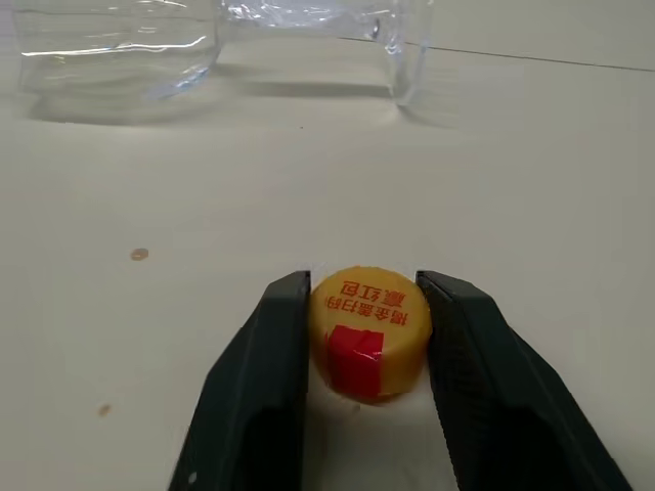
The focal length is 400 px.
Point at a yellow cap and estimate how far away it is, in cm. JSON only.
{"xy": [369, 314], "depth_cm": 8.4}
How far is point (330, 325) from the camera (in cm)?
8.2
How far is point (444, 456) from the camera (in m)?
0.086
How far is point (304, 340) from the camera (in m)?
0.075
